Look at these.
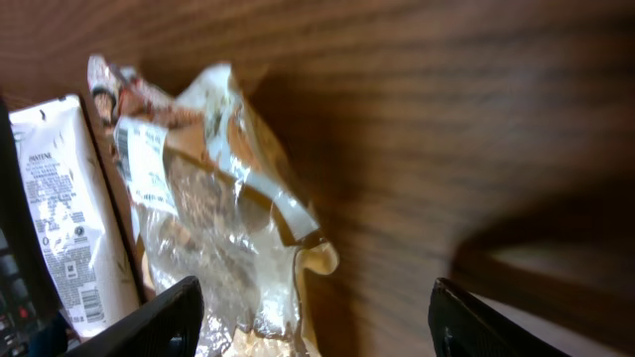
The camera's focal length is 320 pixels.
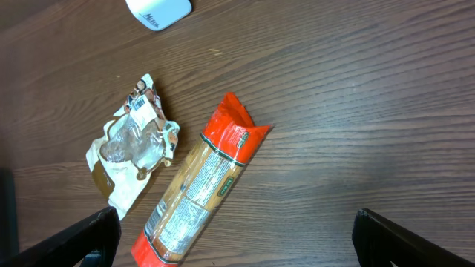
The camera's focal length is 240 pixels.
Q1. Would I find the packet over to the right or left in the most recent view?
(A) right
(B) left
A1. (B) left

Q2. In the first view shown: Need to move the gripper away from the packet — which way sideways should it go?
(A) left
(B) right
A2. (B) right

